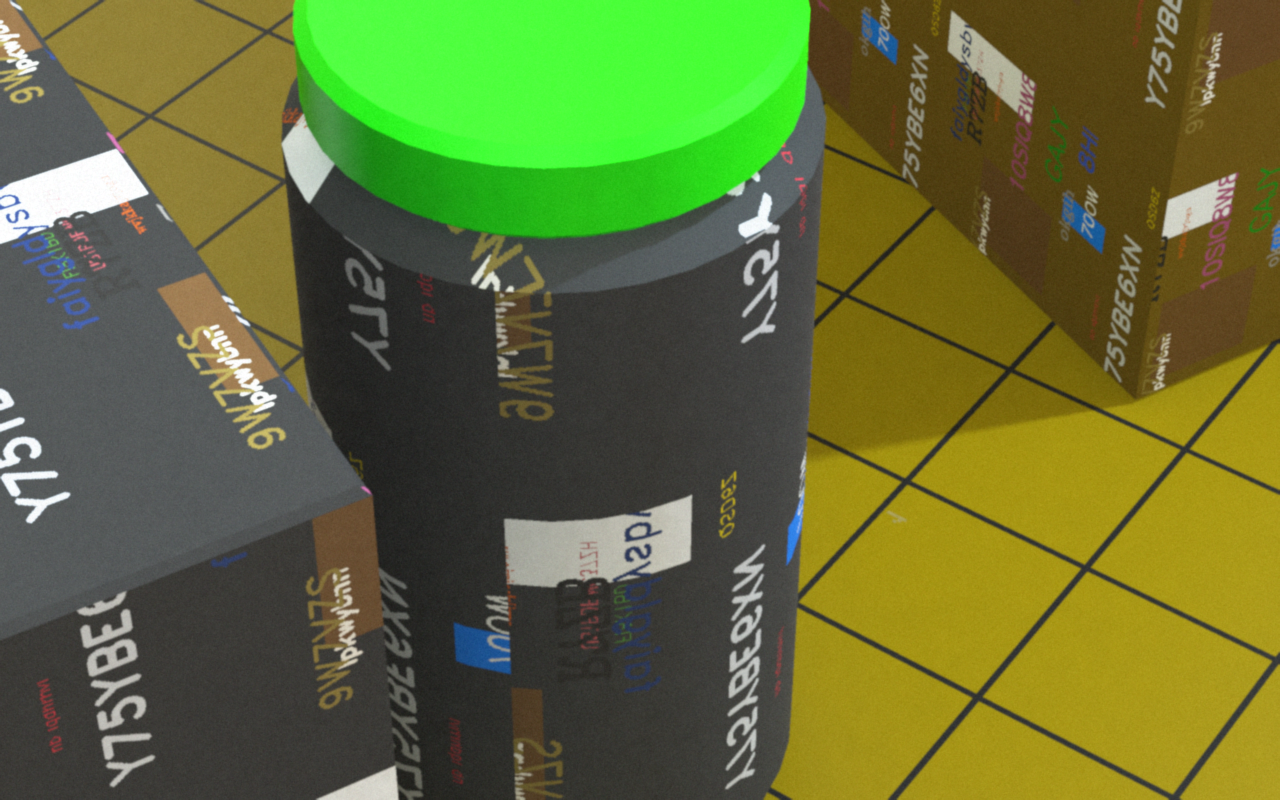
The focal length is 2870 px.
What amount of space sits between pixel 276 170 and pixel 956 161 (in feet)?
0.459

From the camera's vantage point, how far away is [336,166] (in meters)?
0.379

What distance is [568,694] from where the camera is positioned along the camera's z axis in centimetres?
42.0

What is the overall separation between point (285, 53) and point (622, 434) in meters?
0.261

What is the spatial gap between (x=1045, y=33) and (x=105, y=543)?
0.333m

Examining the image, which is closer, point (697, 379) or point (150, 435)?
point (150, 435)

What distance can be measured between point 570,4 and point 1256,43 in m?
0.164

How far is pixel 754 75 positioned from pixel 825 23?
0.766 feet

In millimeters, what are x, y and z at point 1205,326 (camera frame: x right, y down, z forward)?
(106, -14, 539)

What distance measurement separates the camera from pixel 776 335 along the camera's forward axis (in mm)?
393

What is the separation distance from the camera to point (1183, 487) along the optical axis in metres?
0.526

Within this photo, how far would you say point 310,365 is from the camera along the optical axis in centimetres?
40.8

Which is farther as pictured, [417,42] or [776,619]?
[776,619]

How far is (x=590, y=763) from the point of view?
43.1cm

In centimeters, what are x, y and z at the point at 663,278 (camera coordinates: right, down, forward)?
(0.3, -1.6, 36.9)

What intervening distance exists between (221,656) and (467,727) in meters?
0.201

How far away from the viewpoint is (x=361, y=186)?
0.375 meters

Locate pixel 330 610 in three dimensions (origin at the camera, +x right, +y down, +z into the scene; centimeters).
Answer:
(-2.5, 1.7, 23.3)

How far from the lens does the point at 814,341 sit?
0.555m

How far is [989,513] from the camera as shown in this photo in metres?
0.521

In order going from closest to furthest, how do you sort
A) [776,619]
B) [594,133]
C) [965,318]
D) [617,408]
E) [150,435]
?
[150,435], [594,133], [617,408], [776,619], [965,318]

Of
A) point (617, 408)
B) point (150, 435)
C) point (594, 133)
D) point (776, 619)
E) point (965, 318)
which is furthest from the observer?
point (965, 318)
